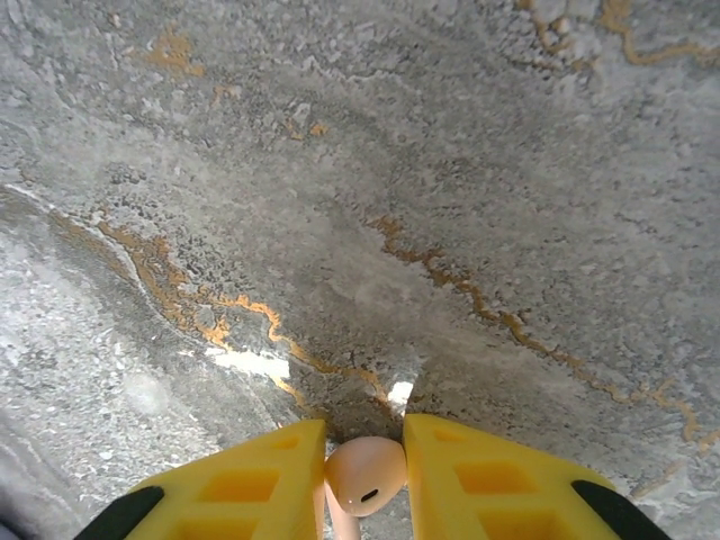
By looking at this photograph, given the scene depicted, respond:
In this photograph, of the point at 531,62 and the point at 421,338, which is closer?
the point at 531,62

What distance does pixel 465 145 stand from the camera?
70 mm

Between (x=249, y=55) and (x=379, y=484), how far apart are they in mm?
82

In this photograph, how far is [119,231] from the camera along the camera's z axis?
0.09m

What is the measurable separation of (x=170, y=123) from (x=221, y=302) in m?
0.04

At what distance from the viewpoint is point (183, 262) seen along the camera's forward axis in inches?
3.45

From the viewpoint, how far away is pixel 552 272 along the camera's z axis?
7.5 cm

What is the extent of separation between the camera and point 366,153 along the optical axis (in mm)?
74

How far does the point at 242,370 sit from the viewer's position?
0.312ft

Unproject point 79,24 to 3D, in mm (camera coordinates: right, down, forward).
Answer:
(-48, -42, 74)

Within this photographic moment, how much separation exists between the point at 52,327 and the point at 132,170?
47mm

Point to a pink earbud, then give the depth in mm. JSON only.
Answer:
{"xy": [365, 480], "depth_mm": 85}

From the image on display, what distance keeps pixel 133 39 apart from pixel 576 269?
85 millimetres

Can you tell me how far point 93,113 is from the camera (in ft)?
0.26

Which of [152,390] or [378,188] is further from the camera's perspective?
[152,390]

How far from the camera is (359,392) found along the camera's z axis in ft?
0.30

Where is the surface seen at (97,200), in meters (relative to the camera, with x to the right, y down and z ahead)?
(-0.052, -0.014, 0.086)

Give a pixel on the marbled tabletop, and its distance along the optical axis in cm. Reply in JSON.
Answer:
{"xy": [394, 169], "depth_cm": 7.4}
